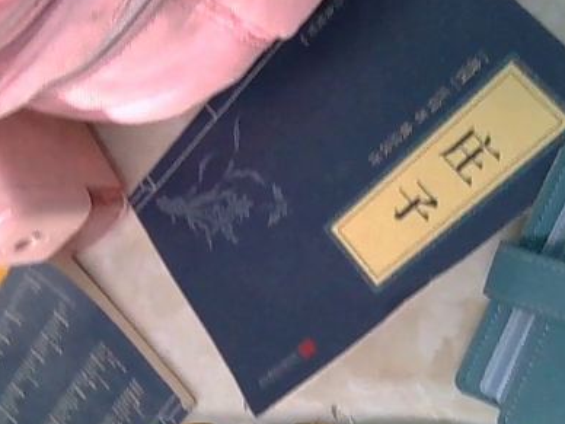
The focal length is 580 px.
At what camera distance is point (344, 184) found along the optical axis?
0.782 feet

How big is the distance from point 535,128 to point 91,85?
0.166m

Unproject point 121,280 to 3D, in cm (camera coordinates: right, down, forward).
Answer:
(-8.9, 3.8, 31.1)

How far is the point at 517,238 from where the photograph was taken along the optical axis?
0.217 m

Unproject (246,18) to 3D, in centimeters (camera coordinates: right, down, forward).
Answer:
(-1.3, -7.0, 20.8)

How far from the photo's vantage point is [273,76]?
0.836 ft

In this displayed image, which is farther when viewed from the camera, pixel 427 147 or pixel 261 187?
pixel 261 187

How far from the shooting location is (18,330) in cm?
32.5

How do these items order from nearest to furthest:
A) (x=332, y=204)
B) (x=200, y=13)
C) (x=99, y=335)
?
(x=200, y=13), (x=332, y=204), (x=99, y=335)

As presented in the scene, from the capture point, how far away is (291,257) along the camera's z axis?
0.248m

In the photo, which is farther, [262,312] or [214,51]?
[262,312]

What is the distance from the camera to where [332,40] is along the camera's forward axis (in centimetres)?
24.2

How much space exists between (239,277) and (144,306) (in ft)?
0.244

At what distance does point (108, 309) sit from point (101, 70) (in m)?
0.143

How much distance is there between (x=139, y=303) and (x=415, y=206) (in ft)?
0.530

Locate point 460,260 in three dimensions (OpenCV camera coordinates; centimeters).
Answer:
(6.7, 1.8, 21.8)

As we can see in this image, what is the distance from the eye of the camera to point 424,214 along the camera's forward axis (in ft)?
0.736

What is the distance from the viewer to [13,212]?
9.50 inches

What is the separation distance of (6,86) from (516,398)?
0.704 ft

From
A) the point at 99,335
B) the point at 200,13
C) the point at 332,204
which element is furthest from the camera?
the point at 99,335

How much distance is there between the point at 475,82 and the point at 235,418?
0.624ft

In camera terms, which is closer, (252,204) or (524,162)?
(524,162)

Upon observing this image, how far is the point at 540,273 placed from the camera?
201mm
